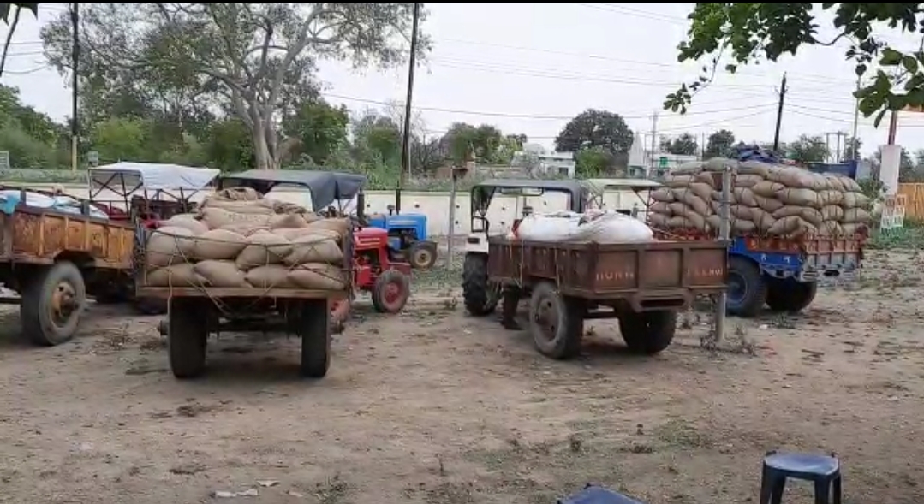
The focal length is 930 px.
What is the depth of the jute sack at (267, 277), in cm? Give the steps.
Opposite edges: (244, 277), (288, 275)
Real size ≈ 34.5 cm
Size in pixels = sqrt((288 - 244)^2 + (277 - 275)^2) = 44 px
Depth = focal length * real size / size in pixels = 930 * 34.5 / 44 = 729.2 cm
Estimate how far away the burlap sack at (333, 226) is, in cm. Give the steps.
Opposite edges: (305, 227), (352, 227)
Real size ≈ 41.2 cm
Size in pixels = 352 - 305 = 47 px
Depth = focal length * real size / size in pixels = 930 * 41.2 / 47 = 815.2 cm
